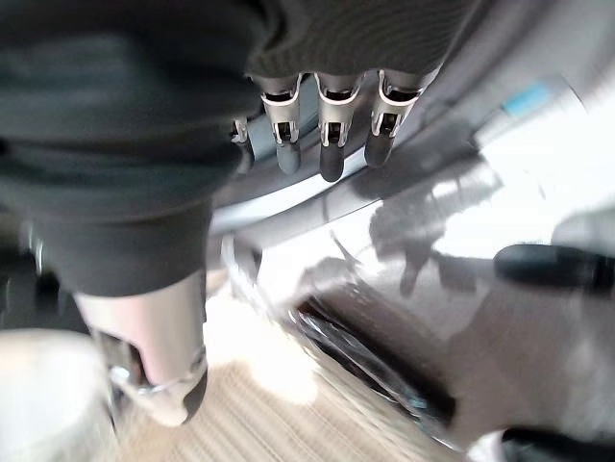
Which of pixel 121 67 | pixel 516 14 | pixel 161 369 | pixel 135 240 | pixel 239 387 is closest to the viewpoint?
pixel 121 67

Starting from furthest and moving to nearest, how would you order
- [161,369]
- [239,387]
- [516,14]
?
[239,387] → [516,14] → [161,369]

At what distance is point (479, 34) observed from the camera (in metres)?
0.178

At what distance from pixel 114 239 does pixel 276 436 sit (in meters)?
0.264

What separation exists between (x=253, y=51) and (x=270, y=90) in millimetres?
74

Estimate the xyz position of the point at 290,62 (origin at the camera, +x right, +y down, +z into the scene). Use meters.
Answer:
(-0.001, -0.041, 0.069)

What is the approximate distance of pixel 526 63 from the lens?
0.182 m

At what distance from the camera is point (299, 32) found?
6.0 cm

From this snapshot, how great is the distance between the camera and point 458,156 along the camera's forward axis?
0.211 meters

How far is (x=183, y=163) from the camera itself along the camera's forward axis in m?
0.062

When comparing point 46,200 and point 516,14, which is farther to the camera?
point 516,14

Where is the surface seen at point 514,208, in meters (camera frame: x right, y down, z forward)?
(0.148, -0.025, 0.204)

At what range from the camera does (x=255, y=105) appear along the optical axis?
0.214 feet

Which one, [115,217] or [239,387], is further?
[239,387]

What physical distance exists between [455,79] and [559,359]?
0.657ft

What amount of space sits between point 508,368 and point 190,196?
0.258 metres

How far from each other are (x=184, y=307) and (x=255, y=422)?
22.7cm

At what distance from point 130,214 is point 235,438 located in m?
0.284

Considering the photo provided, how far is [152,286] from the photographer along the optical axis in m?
0.085

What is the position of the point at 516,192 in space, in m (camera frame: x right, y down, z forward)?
(0.148, -0.035, 0.201)

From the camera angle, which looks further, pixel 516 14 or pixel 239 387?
pixel 239 387

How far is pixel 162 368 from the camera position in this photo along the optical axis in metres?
0.108

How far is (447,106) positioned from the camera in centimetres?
20.5
